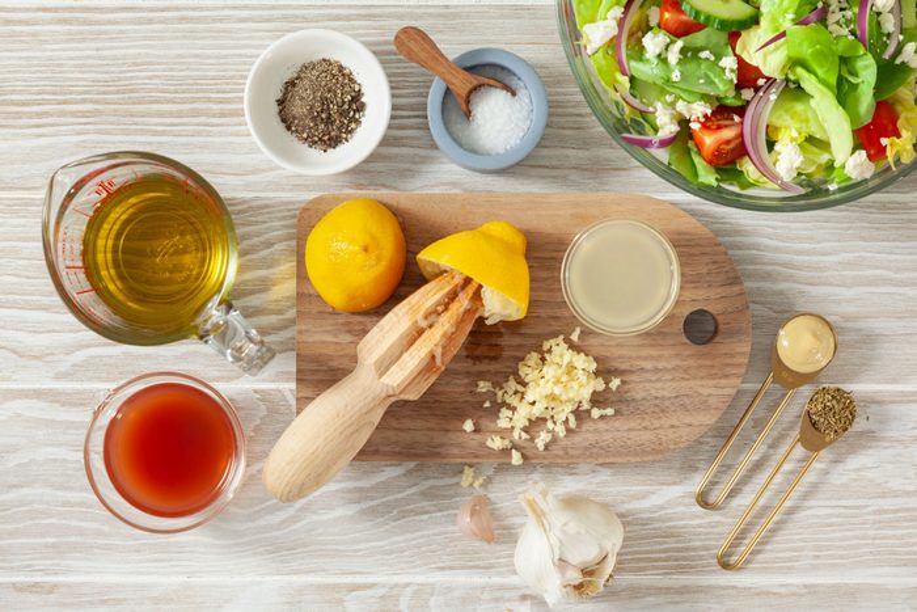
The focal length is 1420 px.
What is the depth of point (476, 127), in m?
0.822
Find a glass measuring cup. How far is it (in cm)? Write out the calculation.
Pixel: (147, 254)
Edge pixels: (58, 171), (262, 364)
Apparent span = sqrt((262 - 58)^2 + (364 - 171)^2) = 281 px
Actual span: about 15.8 cm
Distance = focal length * actual span / apparent span = 1420 * 15.8 / 281 = 79.8 cm
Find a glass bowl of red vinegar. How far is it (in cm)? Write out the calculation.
Pixel: (164, 452)
Edge pixels: (84, 447), (244, 458)
Apparent span = sqrt((244 - 84)^2 + (458 - 447)^2) = 160 px
Actual span: about 9.3 cm
Distance = focal length * actual span / apparent span = 1420 * 9.3 / 160 = 82.5 cm
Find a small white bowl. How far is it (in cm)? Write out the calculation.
Pixel: (286, 68)
Edge pixels: (246, 83), (388, 121)
Apparent span = sqrt((388 - 246)^2 + (121 - 83)^2) = 147 px
Actual span: about 8.4 cm
Distance = focal length * actual span / apparent span = 1420 * 8.4 / 147 = 81.1 cm
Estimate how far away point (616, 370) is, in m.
0.829
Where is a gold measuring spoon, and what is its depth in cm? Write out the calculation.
Pixel: (789, 372)
Edge pixels: (702, 506), (823, 317)
Apparent span = sqrt((823 - 702)^2 + (506 - 317)^2) = 224 px
Actual span: about 13.1 cm
Distance = focal length * actual span / apparent span = 1420 * 13.1 / 224 = 83.0 cm
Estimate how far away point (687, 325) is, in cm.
83.2
